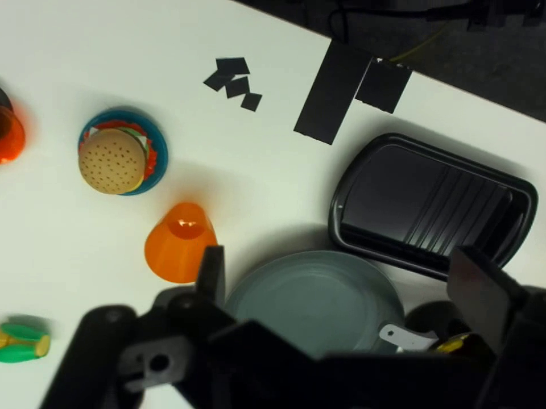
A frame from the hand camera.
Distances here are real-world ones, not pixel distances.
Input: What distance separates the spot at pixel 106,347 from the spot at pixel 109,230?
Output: I'd say 44.7 cm.
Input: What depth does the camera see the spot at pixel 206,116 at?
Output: The spot at pixel 206,116 sits about 46.8 cm away.
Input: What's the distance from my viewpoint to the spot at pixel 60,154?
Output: Looks like 46.9 cm.
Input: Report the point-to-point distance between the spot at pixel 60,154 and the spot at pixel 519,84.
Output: Straight line: 131.9 cm.
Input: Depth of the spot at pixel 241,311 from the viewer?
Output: It's about 56.3 cm away.
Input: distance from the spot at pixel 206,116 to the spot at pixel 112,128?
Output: About 10.2 cm apart.
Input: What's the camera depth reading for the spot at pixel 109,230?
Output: It's 50.9 cm away.
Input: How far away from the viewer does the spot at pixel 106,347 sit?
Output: It's about 9.4 cm away.
